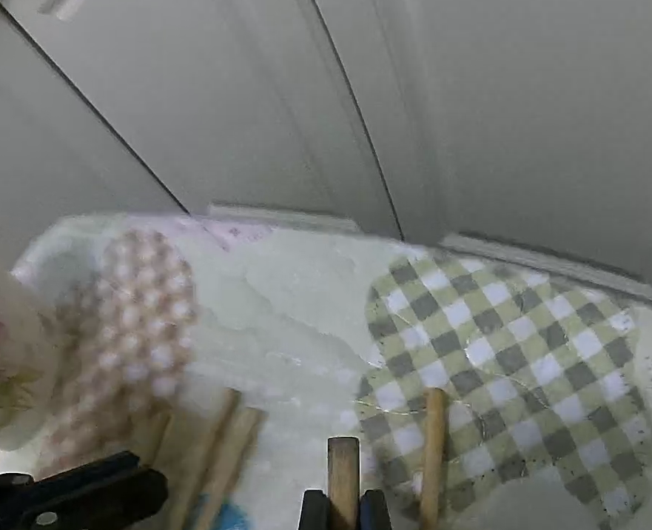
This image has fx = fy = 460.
1. Which is farther out, the quilted patchwork cloth at (513,338) or the thicker chopstick at (343,457)?
The quilted patchwork cloth
2. Which is farther out, the spot at pixel (55,428) or the spot at pixel (428,486)?
The spot at pixel (55,428)
3. Which is farther out, the spot at pixel (82,280) or the spot at pixel (337,18)?
The spot at pixel (337,18)
4. Which is farther out, the spot at pixel (624,241) or the spot at pixel (436,199)?
The spot at pixel (436,199)
5. I want to know how far the thicker chopstick at (343,457) is from the spot at pixel (436,199). Roughly is fine.
~51 cm
6. Please estimate how far the spot at pixel (55,428) lies from the quilted patchwork cloth at (513,338). Roughly is fine.
~22 cm
7. what is distance between the spot at pixel (624,241) and the spot at pixel (28,118)
Roughly is fine.
~83 cm
8. what is distance of the spot at pixel (28,118) to the camera
Roughly is fine.
~57 cm
